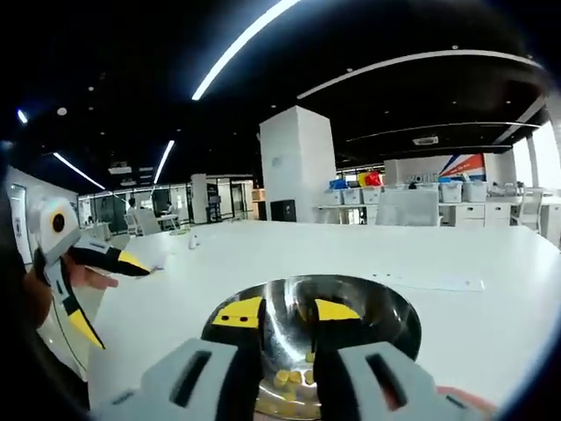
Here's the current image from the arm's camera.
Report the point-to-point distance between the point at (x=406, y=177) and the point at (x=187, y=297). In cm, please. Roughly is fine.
849
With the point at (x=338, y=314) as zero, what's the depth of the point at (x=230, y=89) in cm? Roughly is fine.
226
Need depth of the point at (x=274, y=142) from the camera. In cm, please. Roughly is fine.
323
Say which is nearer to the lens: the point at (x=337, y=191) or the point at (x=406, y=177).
point at (x=337, y=191)
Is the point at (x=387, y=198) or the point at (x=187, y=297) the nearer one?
point at (x=187, y=297)
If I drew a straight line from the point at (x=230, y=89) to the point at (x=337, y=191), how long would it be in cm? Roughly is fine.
230
